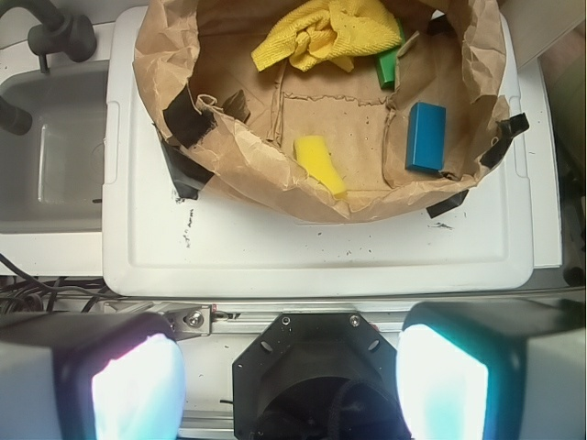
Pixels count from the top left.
Operator: Estimate how far from the lens the white tray at (303, 248) is. Write numbers in words.
Robot: Twenty-eight centimetres
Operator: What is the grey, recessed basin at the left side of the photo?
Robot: It is a sink.
Operator: Give the 3D distance separating pixel (235, 91) and the white tray at (303, 248). Write numbers in words.
Robot: Seventeen centimetres
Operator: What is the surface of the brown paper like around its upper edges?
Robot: It is wrinkled and creased.
Operator: hey which is further back, the blue block at (426, 137) or the grey sink at (50, 156)
Robot: The grey sink
Operator: What's the distance from my viewpoint to the bag at (249, 156)? Write numbers in words.
Robot: Seventeen centimetres
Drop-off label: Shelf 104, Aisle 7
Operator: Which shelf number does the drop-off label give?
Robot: Shelf 104
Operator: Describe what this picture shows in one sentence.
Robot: An open brown paper bag holding a yellow cloth and some colored blocks sits on a white plastic surface beside a grey sink, with a gripper at the bottom of the view.
